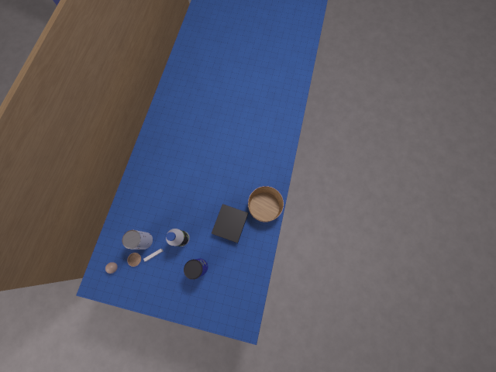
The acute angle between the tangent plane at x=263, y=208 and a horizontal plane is 0°.
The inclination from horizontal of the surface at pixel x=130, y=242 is 1°.
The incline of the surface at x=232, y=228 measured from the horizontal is 0°.
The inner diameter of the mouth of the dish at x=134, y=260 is 4.8 centimetres.
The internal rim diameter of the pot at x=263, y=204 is 13.4 centimetres.
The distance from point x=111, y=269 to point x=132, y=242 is 16.5 centimetres.
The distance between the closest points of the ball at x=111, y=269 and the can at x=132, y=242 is 9.5 centimetres.
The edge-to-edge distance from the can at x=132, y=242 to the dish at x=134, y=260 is 1.9 centimetres.
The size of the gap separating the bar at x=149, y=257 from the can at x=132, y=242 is 3.0 centimetres.
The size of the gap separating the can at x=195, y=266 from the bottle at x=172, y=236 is 7.0 centimetres.
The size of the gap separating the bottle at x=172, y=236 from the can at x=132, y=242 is 8.5 centimetres.
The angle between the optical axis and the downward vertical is 15°.
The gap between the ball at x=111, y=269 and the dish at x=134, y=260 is 3.9 centimetres.
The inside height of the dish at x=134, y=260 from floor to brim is 1.0 centimetres.
